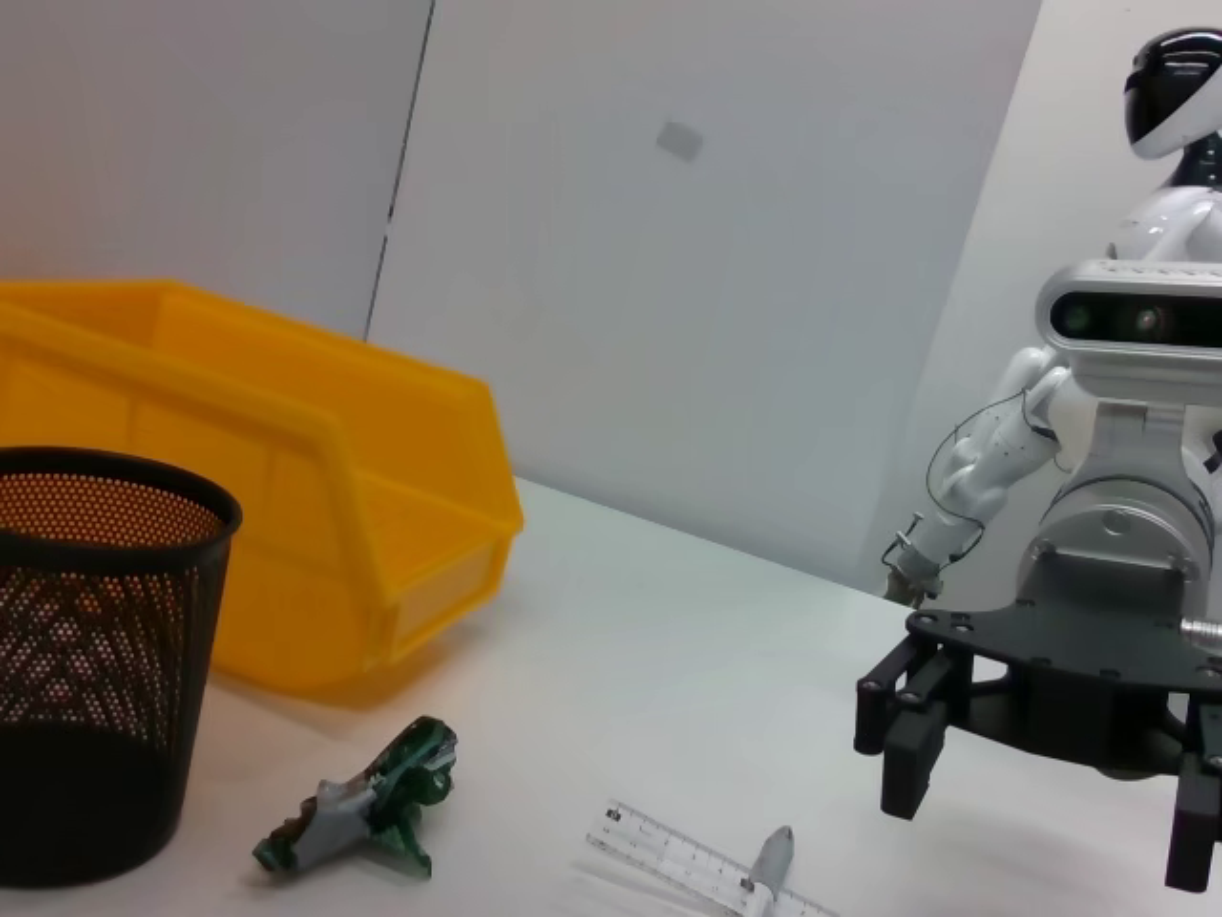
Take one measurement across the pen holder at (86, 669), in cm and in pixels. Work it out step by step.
Real span ≈ 12.7 cm
Edge pixels: (121, 455), (121, 874)
Apparent span = 874 − 455 = 419 px
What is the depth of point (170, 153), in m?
0.623
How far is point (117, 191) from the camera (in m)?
0.593
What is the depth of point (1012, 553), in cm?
248.3
